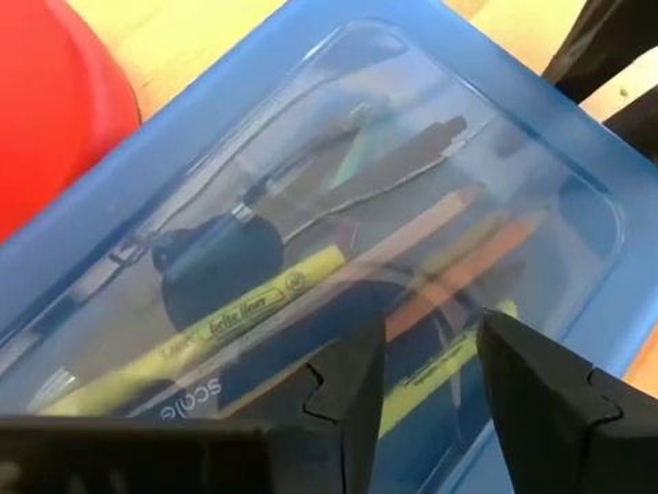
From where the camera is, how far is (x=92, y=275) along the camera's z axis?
0.454 ft

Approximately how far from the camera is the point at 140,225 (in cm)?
14.2

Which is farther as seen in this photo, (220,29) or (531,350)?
(220,29)

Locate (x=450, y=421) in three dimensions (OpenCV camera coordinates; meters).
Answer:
(0.035, 0.050, 0.124)

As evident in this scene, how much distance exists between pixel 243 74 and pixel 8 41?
0.224ft

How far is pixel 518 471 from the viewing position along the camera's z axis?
0.249 ft

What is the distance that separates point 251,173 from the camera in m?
0.147

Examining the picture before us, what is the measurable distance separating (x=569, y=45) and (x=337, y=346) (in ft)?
0.407

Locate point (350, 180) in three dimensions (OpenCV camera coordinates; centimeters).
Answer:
(0.7, -2.2, 14.6)

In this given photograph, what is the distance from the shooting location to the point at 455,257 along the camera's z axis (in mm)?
137

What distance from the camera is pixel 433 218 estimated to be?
14.1 centimetres

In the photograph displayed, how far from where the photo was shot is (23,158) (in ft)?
0.450

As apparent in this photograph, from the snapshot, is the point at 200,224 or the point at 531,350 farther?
the point at 200,224

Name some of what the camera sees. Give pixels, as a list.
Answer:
- supplies (347, 276)

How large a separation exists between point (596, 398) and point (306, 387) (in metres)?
0.042

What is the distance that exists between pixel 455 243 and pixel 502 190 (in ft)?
0.081

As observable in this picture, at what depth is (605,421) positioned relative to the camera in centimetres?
5.2

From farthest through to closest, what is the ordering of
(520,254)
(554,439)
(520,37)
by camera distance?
(520,37), (520,254), (554,439)
